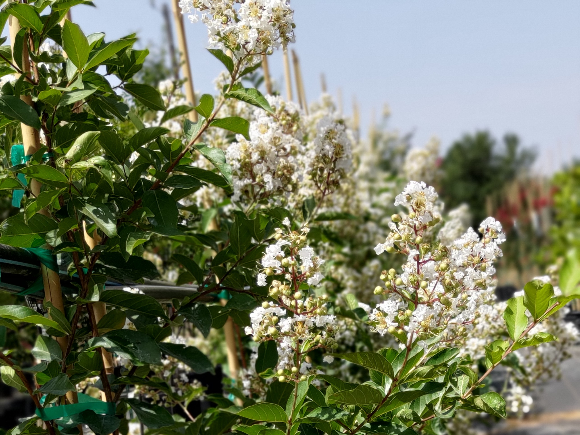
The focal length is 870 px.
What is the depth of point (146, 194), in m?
0.993
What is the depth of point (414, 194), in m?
0.939
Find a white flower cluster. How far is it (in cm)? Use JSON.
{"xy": [434, 272], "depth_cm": 94.2}
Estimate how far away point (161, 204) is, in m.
0.986
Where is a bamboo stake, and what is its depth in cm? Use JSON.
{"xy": [98, 306], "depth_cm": 109.0}
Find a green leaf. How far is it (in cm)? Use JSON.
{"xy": [129, 346], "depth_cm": 96.5}
